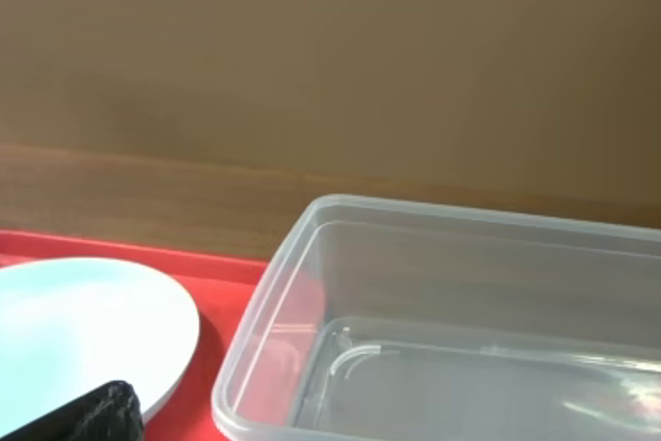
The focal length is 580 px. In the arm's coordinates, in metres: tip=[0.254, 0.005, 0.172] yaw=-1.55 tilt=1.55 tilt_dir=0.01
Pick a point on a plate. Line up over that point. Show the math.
Plate: pixel (15, 340)
Spot straight below the gripper: below the image
Gap right in the image ≈ -0.229 m
Gap up in the image ≈ 0.207 m
Image right, in the arm's axes = (cos(yaw), sin(yaw)) = (cos(-1.55), sin(-1.55)) = (0.021, -1.000)
Image up, in the arm's axes = (-sin(yaw), cos(yaw)) = (1.000, 0.021)
Move = gap right × image right + gap up × image up = -0.229 × (0.021, -1.000) + 0.207 × (1.000, 0.021) = (0.202, 0.233) m
Goal = tip + move = (0.254, 0.005) + (0.202, 0.233) = (0.456, 0.238) m
Length of the move = √(0.202² + 0.233²) = 0.308 m
Lined up already (within 0.02 m)? 0.308 ≥ 0.02, so no
